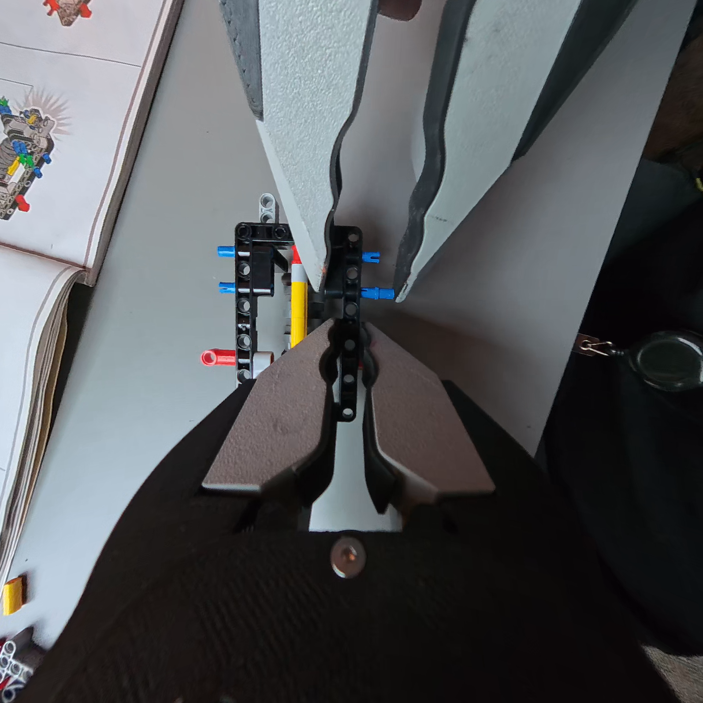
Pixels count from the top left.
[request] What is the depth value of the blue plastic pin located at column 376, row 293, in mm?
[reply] Roughly 133 mm
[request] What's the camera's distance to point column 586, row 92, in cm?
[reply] Roughly 16.4 cm
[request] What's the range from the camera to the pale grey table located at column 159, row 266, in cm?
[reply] Roughly 17.9 cm
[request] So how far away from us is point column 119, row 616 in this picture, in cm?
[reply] Roughly 4.4 cm
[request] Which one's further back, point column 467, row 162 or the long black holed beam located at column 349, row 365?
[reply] The long black holed beam located at column 349, row 365
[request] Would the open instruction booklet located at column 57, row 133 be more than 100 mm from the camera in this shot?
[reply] Yes
